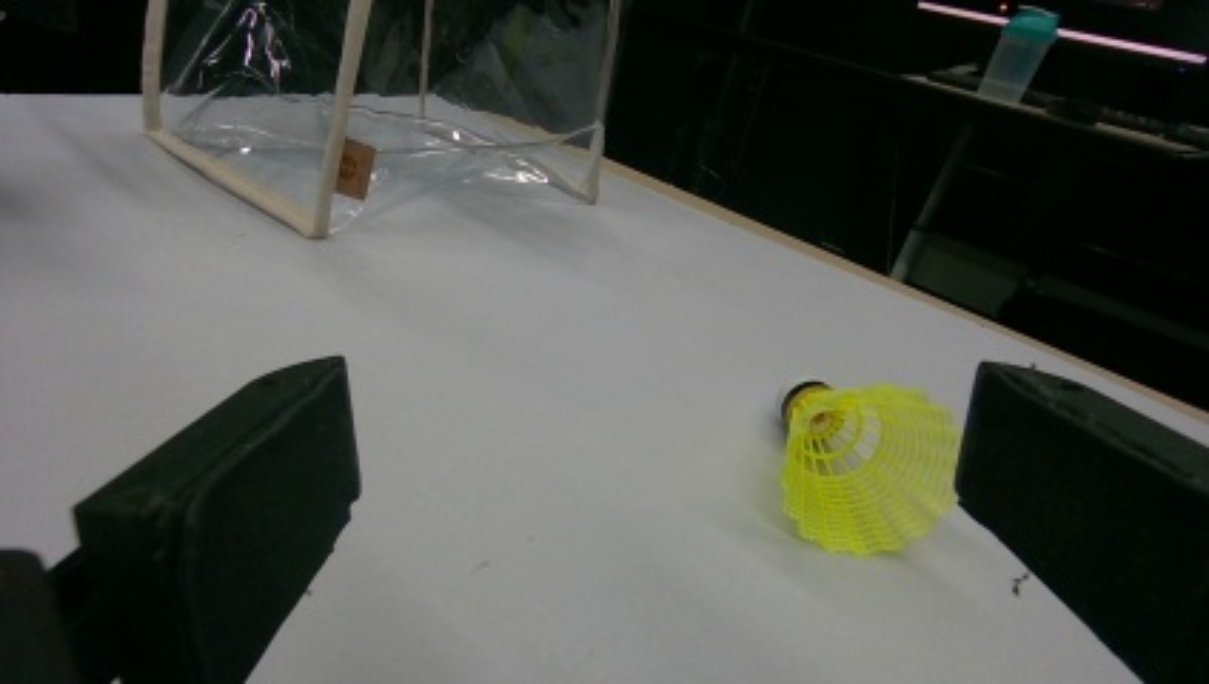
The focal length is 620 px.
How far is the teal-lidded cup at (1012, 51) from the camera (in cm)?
109.8
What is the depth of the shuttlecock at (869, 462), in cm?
22.9
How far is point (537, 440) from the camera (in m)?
0.244
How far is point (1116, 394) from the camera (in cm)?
37.1
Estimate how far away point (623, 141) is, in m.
1.786
